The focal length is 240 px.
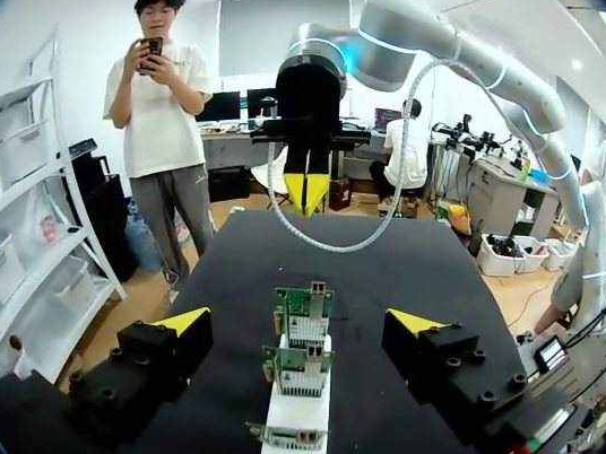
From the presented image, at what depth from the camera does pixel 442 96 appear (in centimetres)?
227.5

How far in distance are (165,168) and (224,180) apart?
71.42 inches

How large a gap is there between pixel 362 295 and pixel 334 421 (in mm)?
248

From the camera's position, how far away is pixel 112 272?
1.148 metres

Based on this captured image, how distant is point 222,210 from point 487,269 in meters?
2.555

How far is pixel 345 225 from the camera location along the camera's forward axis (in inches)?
25.91

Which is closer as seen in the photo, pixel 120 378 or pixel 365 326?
pixel 120 378

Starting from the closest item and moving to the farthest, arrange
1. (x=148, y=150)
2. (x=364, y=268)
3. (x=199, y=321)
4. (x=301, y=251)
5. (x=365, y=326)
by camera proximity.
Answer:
(x=199, y=321), (x=365, y=326), (x=364, y=268), (x=301, y=251), (x=148, y=150)

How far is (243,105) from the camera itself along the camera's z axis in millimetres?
2605

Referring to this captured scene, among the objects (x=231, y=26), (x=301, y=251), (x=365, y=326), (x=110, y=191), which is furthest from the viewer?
(x=231, y=26)

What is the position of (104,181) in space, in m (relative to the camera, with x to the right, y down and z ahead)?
(-1.361, -0.314, 1.192)

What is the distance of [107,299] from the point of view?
1.182 m

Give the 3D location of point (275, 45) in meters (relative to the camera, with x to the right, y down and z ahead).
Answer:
(-0.320, -2.202, 2.260)

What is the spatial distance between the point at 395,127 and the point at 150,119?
5.924ft

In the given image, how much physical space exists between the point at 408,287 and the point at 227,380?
38.0 cm

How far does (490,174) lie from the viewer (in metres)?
1.448

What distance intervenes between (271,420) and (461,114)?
3.352 meters

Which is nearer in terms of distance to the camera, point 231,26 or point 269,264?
point 269,264

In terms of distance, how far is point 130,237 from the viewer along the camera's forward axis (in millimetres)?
1337

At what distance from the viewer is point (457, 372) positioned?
52mm

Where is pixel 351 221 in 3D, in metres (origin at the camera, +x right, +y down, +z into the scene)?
(0.138, -0.014, 0.673)

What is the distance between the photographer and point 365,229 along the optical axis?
2.091 feet
